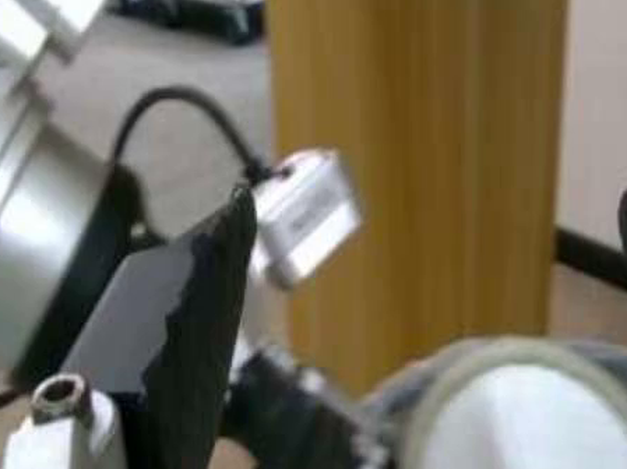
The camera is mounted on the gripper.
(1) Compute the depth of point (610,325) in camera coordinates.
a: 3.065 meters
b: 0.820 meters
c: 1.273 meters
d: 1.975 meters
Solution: b
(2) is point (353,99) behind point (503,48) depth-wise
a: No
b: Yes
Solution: a
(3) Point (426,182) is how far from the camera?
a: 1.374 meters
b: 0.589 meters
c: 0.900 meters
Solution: b
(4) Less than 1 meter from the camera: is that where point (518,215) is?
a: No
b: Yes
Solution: b
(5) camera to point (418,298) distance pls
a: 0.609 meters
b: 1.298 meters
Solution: a
